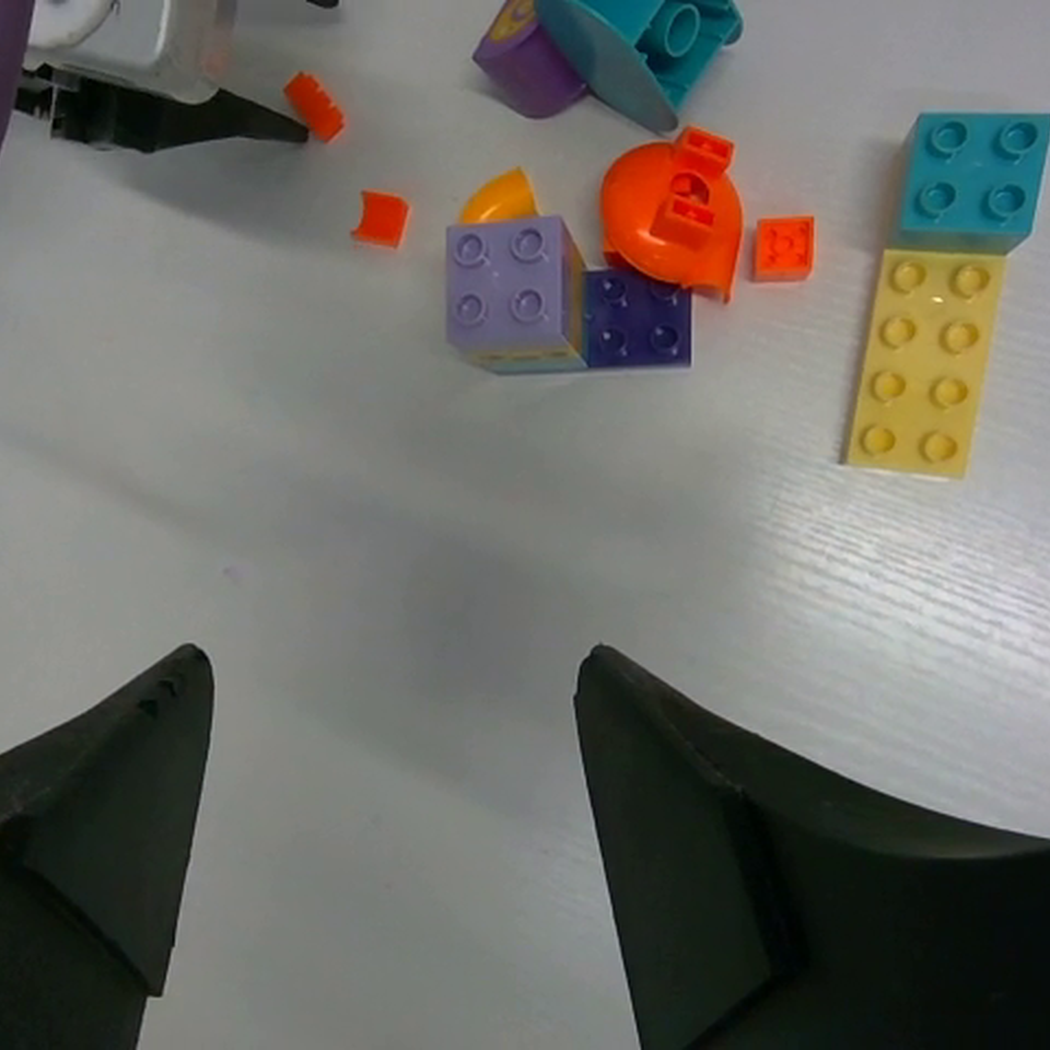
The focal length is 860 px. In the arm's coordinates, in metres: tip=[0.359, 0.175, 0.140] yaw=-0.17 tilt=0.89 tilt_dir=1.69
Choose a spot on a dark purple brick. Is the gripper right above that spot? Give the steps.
Dark purple brick: pixel (637, 316)
Spot straight below the gripper: (547, 599)
Gap right in the image ≈ 0.031 m
Gap up in the image ≈ 0.092 m
Image right, in the arm's axes = (cos(yaw), sin(yaw)) = (cos(-0.17), sin(-0.17)) = (0.986, -0.169)
Image up, in the arm's axes = (-sin(yaw), cos(yaw)) = (0.169, 0.986)
Move = gap right × image right + gap up × image up = 0.031 × (0.986, -0.169) + 0.092 × (0.169, 0.986) = (0.046, 0.085) m
New position = tip + move = (0.359, 0.175) + (0.046, 0.085) = (0.405, 0.260) m
Length of the move = √(0.046² + 0.085²) = 0.097 m
Lined up (within 0.02 m)? 0.097 ≥ 0.02, so no
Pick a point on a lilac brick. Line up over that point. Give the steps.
Lilac brick: pixel (512, 285)
Spot straight below the gripper: (547, 599)
Gap right in the image ≈ 0.003 m
Gap up in the image ≈ 0.088 m
Image right, in the arm's axes = (cos(yaw), sin(yaw)) = (cos(-0.17), sin(-0.17)) = (0.986, -0.169)
Image up, in the arm's axes = (-sin(yaw), cos(yaw)) = (0.169, 0.986)
Move = gap right × image right + gap up × image up = 0.003 × (0.986, -0.169) + 0.088 × (0.169, 0.986) = (0.018, 0.086) m
New position = tip + move = (0.359, 0.175) + (0.018, 0.086) = (0.377, 0.261) m
Length of the move = √(0.018² + 0.086²) = 0.088 m
Already lined up (within 0.02 m)? 0.088 ≥ 0.02, so no
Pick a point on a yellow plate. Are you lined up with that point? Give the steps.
Yellow plate: pixel (930, 362)
Spot straight below the gripper: (547, 599)
Gap right in the image ≈ 0.114 m
Gap up in the image ≈ 0.071 m
Image right, in the arm's axes = (cos(yaw), sin(yaw)) = (cos(-0.17), sin(-0.17)) = (0.986, -0.169)
Image up, in the arm's axes = (-sin(yaw), cos(yaw)) = (0.169, 0.986)
Move = gap right × image right + gap up × image up = 0.114 × (0.986, -0.169) + 0.071 × (0.169, 0.986) = (0.124, 0.051) m
New position = tip + move = (0.359, 0.175) + (0.124, 0.051) = (0.483, 0.226) m
Length of the move = √(0.124² + 0.051²) = 0.134 m
Lined up (within 0.02 m)? 0.134 ≥ 0.02, so no
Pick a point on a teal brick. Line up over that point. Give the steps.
Teal brick: pixel (981, 178)
Spot straight below the gripper: (547, 599)
Gap right in the image ≈ 0.121 m
Gap up in the image ≈ 0.116 m
Image right, in the arm's axes = (cos(yaw), sin(yaw)) = (cos(-0.17), sin(-0.17)) = (0.986, -0.169)
Image up, in the arm's axes = (-sin(yaw), cos(yaw)) = (0.169, 0.986)
Move = gap right × image right + gap up × image up = 0.121 × (0.986, -0.169) + 0.116 × (0.169, 0.986) = (0.139, 0.094) m
New position = tip + move = (0.359, 0.175) + (0.139, 0.094) = (0.498, 0.269) m
Length of the move = √(0.139² + 0.094²) = 0.168 m
Already lined up (within 0.02 m)? 0.168 ≥ 0.02, so no
